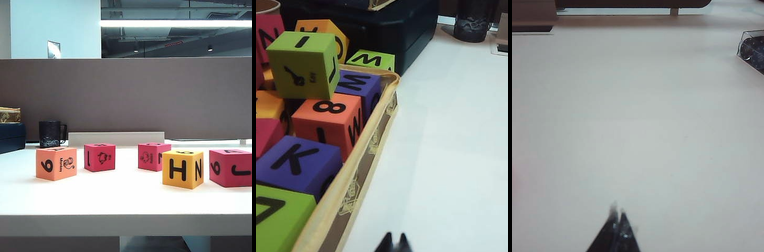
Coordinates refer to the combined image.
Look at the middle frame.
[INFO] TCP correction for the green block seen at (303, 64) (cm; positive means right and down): -10, -1
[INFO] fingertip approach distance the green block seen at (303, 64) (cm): 20
